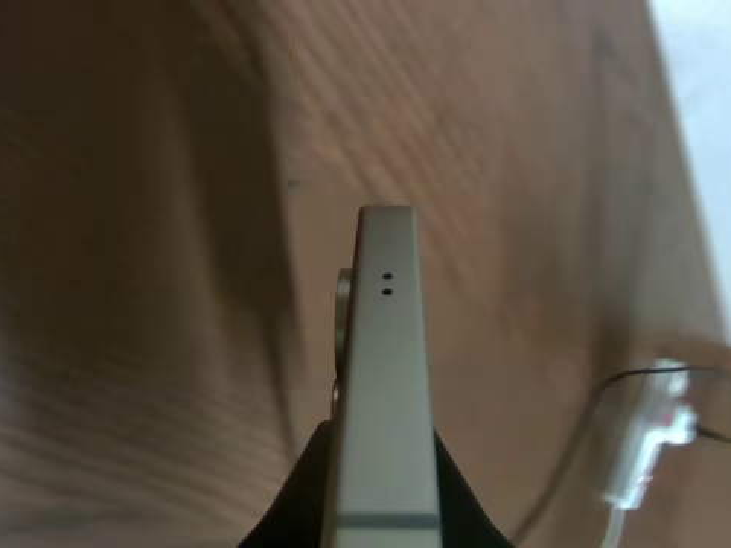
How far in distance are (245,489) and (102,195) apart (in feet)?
0.512

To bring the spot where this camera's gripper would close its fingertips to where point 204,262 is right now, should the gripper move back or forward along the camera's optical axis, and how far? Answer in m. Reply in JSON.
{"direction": "forward", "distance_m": 0.121}

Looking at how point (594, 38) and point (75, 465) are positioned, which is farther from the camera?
point (594, 38)

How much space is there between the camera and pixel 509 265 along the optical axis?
1.228 feet

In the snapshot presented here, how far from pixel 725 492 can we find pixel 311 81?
1083 mm

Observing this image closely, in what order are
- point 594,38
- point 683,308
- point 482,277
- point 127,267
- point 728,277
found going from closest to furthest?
point 127,267 → point 482,277 → point 594,38 → point 683,308 → point 728,277

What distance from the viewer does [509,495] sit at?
0.446m

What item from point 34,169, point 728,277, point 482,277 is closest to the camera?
point 34,169

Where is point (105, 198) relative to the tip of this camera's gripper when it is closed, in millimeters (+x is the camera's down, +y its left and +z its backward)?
(-62, 100, -92)

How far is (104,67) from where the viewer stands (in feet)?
0.588

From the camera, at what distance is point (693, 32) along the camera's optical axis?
45.7 cm

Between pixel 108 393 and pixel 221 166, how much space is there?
0.336ft

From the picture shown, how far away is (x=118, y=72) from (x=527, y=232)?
0.299 meters

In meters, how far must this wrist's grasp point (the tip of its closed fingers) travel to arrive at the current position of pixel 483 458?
0.343

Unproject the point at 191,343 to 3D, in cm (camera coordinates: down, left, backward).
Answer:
(3.0, 7.6, -21.9)

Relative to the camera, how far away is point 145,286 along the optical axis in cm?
20.2

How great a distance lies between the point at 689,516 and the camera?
90.3 centimetres

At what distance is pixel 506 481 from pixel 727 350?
0.835 meters

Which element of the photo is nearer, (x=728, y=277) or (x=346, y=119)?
(x=346, y=119)

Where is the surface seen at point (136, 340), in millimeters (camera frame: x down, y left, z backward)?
(27, 92, -203)

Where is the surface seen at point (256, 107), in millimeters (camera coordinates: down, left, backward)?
(-73, 47, -219)

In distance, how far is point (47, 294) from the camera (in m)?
0.180

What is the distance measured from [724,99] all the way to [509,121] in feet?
1.093

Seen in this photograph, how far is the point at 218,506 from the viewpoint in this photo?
0.243m

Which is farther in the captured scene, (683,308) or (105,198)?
(683,308)

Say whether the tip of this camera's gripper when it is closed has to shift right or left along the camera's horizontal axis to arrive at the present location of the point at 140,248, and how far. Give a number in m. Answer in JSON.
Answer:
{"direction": "left", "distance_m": 0.092}

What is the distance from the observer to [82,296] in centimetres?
18.8
